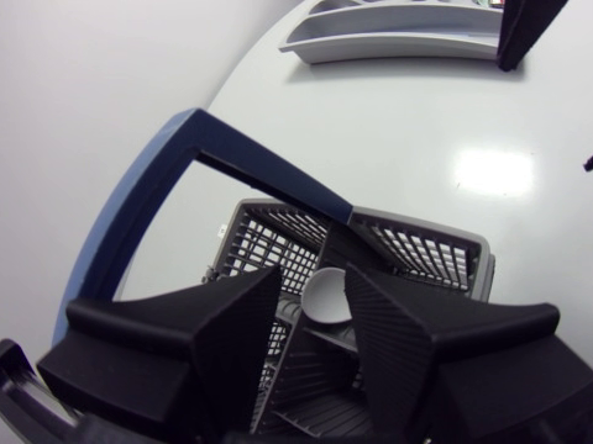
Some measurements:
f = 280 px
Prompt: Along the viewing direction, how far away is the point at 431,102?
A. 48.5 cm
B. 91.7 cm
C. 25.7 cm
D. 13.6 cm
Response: C. 25.7 cm

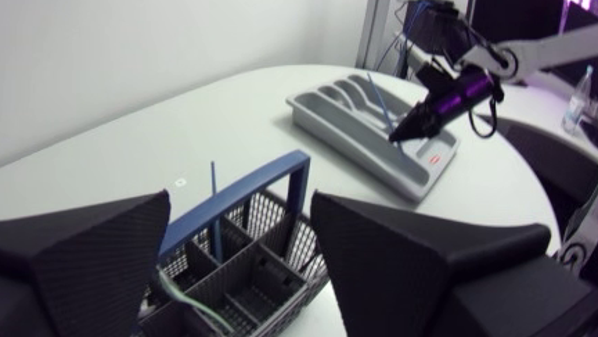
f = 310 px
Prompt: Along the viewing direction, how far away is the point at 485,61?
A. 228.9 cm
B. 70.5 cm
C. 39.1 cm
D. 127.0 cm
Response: C. 39.1 cm

